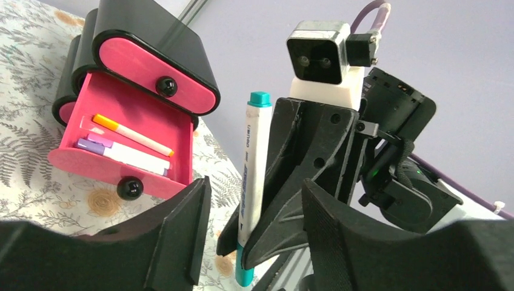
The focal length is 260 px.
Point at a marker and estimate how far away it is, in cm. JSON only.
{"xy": [259, 109], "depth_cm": 13.1}
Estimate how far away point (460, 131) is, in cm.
55.4
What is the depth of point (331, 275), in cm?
8.6
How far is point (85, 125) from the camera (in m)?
0.34
